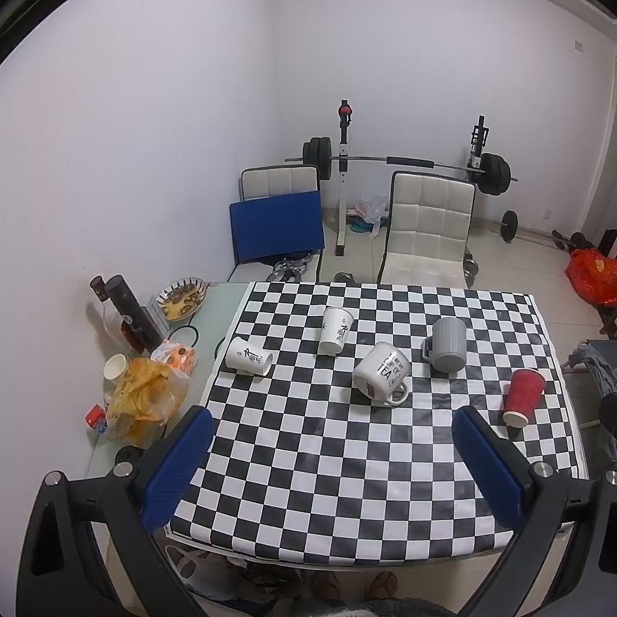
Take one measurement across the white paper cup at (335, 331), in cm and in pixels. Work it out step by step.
True size: about 11.2 cm
Opposite edges: (332, 356), (339, 308)
Apparent size = sqrt((339 - 332)^2 + (356 - 308)^2) = 49 px
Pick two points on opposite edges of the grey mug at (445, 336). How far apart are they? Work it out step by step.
True size: about 13.1 cm
Opposite edges: (445, 316), (445, 374)
Apparent size = 374 - 316 = 58 px
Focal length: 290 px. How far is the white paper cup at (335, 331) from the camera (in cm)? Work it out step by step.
Distance from the camera = focal length * true size / apparent size = 290 * 11.2 / 49 = 66.3 cm
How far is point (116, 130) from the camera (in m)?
0.476
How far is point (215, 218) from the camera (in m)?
1.158
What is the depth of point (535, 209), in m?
2.238
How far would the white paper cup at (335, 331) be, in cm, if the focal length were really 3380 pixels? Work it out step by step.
Distance from the camera = focal length * true size / apparent size = 3380 * 11.2 / 49 = 772.6 cm
